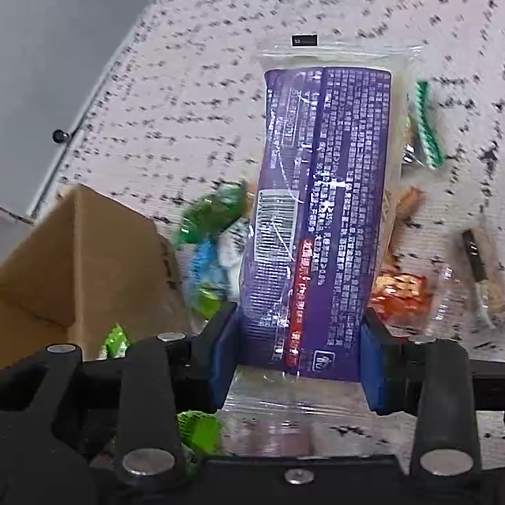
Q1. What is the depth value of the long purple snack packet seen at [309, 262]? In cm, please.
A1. 13.6 cm

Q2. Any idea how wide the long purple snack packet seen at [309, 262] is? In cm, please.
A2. 3.5 cm

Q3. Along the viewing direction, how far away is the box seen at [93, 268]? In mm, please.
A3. 288 mm

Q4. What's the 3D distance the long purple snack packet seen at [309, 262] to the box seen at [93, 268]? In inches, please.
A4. 7.9 in

